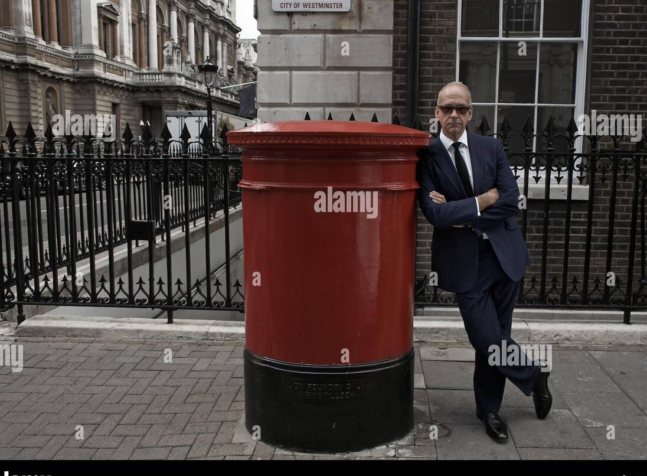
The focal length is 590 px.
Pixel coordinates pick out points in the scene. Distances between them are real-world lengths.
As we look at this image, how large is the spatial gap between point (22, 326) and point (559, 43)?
6385 millimetres

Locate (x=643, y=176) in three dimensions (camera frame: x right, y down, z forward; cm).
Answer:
(310, -60, 559)

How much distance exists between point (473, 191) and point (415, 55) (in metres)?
3.61

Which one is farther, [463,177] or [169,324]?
[169,324]

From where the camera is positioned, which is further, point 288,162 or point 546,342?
point 546,342

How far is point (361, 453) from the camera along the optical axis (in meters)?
3.25

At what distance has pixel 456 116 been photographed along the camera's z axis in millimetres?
3279

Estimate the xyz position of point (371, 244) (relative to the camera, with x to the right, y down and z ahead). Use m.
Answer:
(0.25, 0.03, 3.08)

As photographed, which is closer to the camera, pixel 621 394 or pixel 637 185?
pixel 621 394

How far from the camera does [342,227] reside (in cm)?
301

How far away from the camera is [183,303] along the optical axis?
5637mm

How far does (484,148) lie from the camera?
340 cm

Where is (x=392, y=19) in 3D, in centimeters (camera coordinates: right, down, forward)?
(80, -252, 673)

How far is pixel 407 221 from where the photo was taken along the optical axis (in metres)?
3.24

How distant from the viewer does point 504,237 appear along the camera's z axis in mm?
3353

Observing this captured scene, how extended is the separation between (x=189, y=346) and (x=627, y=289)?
12.8 feet

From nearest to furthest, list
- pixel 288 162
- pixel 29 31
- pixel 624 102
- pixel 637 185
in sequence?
pixel 288 162, pixel 637 185, pixel 624 102, pixel 29 31

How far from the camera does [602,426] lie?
3.53m

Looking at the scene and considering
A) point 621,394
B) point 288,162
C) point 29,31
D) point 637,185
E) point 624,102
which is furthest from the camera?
point 29,31

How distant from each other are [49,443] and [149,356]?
1446 millimetres

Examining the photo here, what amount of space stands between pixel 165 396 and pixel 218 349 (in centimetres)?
99

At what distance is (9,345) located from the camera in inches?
202
